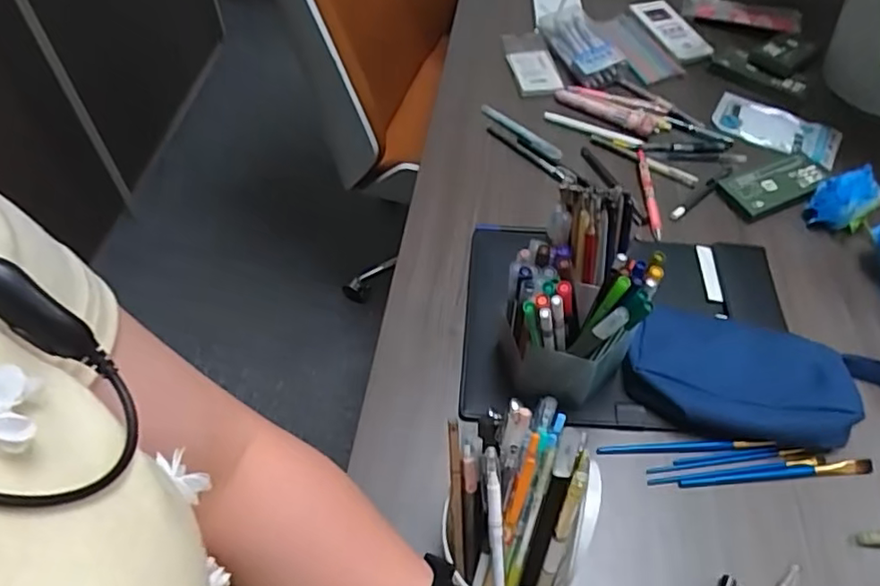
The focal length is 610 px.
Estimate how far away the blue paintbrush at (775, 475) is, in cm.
53.8
